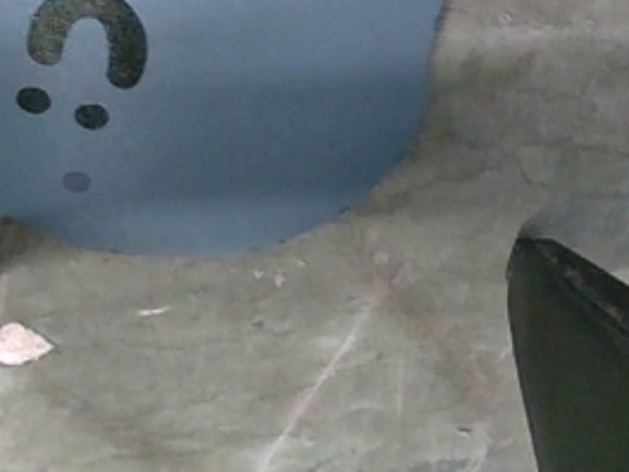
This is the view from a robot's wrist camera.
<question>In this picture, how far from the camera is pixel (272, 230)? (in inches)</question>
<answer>Approx. 6in.</answer>
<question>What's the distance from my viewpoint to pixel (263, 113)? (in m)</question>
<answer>Approx. 0.14m.</answer>
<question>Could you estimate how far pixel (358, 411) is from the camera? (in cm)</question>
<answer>Approx. 18cm.</answer>
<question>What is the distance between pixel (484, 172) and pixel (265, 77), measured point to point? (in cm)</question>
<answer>Approx. 3cm.</answer>
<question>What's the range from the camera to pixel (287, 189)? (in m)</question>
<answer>Approx. 0.14m.</answer>
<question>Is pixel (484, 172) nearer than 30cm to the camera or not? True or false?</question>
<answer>True.</answer>
